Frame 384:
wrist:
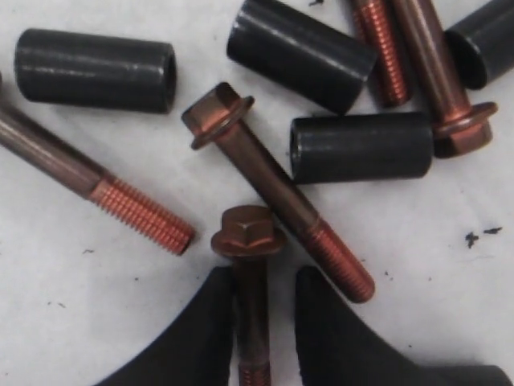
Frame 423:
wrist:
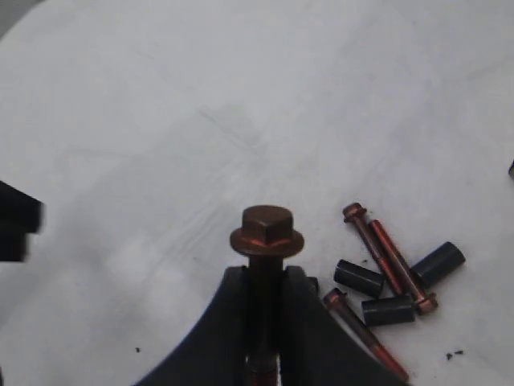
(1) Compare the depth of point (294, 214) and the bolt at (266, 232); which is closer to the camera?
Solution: bolt at (266, 232)
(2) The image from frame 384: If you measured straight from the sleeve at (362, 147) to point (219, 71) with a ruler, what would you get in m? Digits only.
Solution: 0.046
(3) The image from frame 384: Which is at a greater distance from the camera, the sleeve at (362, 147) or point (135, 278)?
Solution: point (135, 278)
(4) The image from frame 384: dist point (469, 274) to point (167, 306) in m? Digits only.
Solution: 0.104
